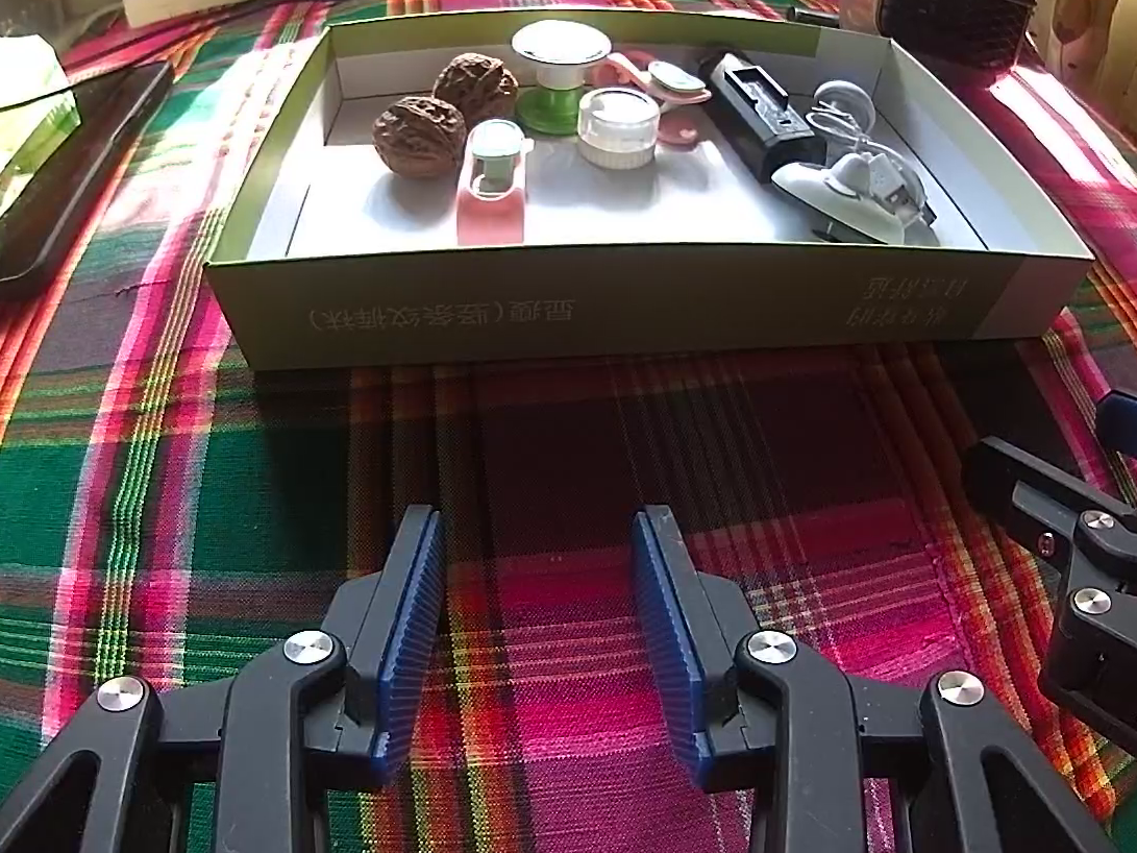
required jaw opening for the round white jar (inches):
1
more distant: the plaid cloth or the white-topped green cup:
white-topped green cup
the small pink case depth estimate (inches):
7
